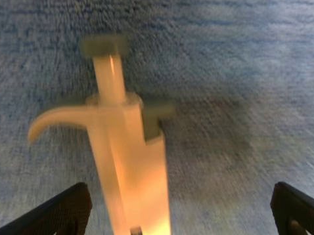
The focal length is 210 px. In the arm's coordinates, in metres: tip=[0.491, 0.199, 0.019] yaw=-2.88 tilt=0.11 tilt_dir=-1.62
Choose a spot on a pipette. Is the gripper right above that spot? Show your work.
Pipette: at (127, 163)
Where the gripper would land: (177, 163)
Offset right in the picture ≈ -0.022 m
Offset up in the picture ≈ 0.015 m
Picture right, in the arm's axes = (cos(yaw), sin(yaw)) = (cos(-2.88), sin(-2.88)) = (-0.966, -0.259)
Picture up, in the arm's axes = (-sin(yaw), cos(yaw)) = (0.259, -0.966)
Move = offset right × picture right + offset up × picture up = -0.022 × (-0.966, -0.259) + 0.015 × (0.259, -0.966) = (0.025, -0.009) m
Target = tip + move = (0.491, 0.199) + (0.025, -0.009) = (0.516, 0.190) m
Length of the move = √(0.025² + (-0.009)²) = 0.027 m
Lined up (within 0.02 m)? 0.027 ≥ 0.02, so no
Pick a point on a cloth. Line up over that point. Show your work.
Cloth: at (311, 78)
Where the gripper would land: (177, 163)
Offset right in the picture ≈ 0.064 m
Offset up in the picture ≈ 0.049 m
Picture right, in the arm's axes = (cos(yaw), sin(yaw)) = (cos(-2.88), sin(-2.88)) = (-0.966, -0.259)
Picture up, in the arm's axes = (-sin(yaw), cos(yaw)) = (0.259, -0.966)
Move = offset right × picture right + offset up × picture up = 0.064 × (-0.966, -0.259) + 0.049 × (0.259, -0.966) = (-0.049, -0.064) m
Target = tip + move = (0.491, 0.199) + (-0.049, -0.064) = (0.442, 0.135) m
Length of the move = √((-0.049)² + (-0.064)²) = 0.081 m
Lined up already (within 0.02 m)? 0.081 ≥ 0.02, so no
